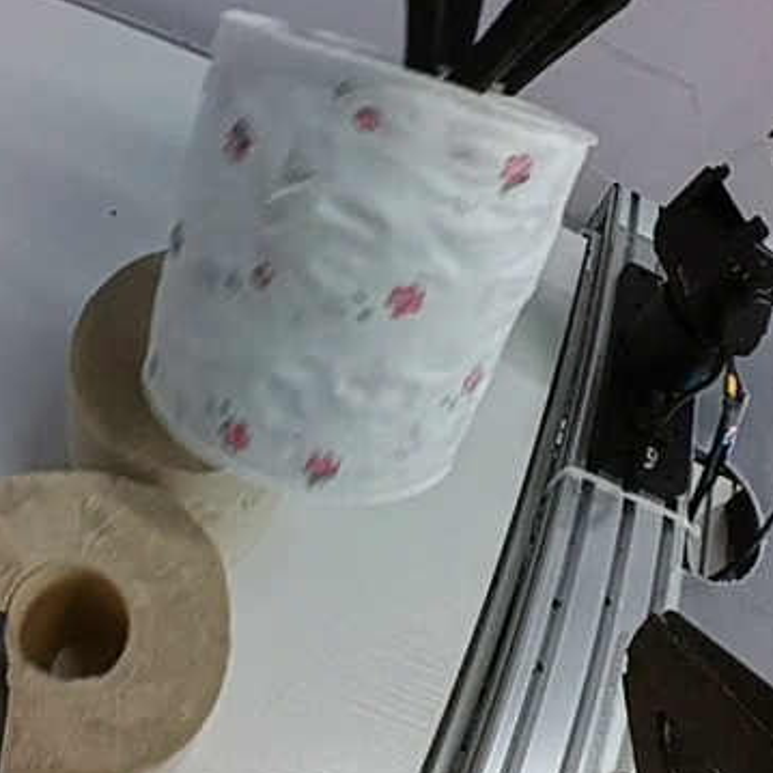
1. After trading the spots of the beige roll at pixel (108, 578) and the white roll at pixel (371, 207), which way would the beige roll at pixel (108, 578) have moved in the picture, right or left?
right
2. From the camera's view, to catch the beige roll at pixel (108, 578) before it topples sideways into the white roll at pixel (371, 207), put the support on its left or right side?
right
